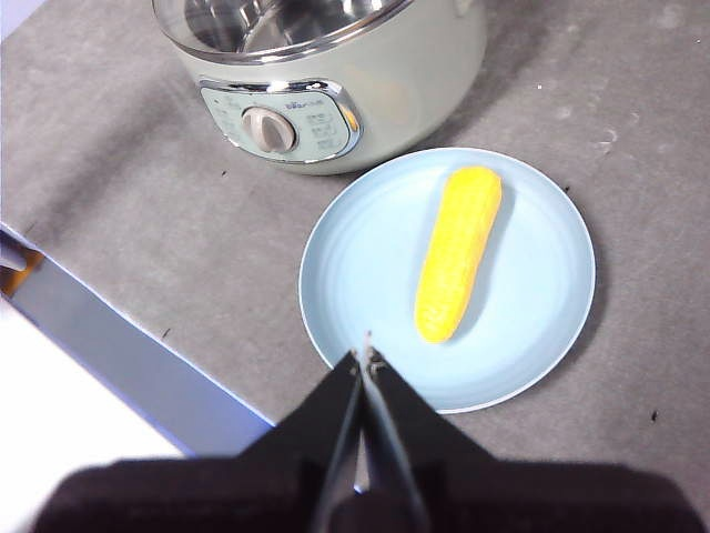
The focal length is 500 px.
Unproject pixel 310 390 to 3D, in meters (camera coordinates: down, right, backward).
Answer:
(0.087, -0.038, -0.348)

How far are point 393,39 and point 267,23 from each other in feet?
0.582

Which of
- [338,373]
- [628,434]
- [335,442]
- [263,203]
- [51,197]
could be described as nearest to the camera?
[335,442]

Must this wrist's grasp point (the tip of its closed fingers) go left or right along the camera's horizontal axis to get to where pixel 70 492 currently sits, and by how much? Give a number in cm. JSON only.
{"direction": "left", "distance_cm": 3.1}

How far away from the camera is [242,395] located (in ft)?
1.180

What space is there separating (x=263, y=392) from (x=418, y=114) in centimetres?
23.3

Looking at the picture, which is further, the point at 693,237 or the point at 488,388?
the point at 693,237

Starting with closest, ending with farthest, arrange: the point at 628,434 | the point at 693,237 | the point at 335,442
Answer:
the point at 335,442 < the point at 628,434 < the point at 693,237

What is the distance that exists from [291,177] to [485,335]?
0.733ft

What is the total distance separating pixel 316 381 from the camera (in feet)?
1.149

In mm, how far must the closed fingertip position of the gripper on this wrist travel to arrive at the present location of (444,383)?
201

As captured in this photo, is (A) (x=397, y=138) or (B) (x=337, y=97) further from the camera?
(A) (x=397, y=138)

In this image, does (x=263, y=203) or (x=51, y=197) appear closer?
(x=263, y=203)

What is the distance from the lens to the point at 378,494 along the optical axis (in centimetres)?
6.4

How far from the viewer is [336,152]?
1.229 feet

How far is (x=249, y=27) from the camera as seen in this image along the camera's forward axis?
430mm

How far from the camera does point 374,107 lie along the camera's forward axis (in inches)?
13.80

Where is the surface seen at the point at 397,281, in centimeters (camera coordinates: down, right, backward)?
(1.2, 2.5, -36.4)

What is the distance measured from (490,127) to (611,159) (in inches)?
3.79

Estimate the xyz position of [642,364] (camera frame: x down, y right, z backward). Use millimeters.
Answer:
(60, 168, -304)

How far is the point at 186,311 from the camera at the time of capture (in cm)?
40.6

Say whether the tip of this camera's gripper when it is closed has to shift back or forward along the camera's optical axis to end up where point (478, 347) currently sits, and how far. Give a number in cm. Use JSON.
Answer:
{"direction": "forward", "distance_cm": 19.3}

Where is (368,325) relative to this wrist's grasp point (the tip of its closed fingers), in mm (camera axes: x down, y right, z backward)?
(17, 4, -220)

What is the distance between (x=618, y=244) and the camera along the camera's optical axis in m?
0.342

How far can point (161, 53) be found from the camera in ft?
1.901

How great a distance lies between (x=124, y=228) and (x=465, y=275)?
32.4cm

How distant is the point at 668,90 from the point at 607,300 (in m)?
0.186
